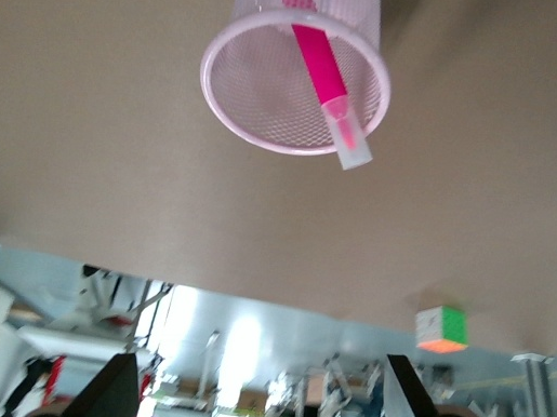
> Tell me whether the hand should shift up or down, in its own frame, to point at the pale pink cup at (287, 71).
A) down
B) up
B
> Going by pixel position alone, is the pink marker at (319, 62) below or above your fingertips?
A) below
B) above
B
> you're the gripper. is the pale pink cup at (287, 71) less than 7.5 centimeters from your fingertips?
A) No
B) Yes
A
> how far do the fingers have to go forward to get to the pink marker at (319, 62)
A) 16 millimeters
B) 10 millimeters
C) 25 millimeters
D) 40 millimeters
D
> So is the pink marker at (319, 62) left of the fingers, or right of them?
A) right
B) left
A
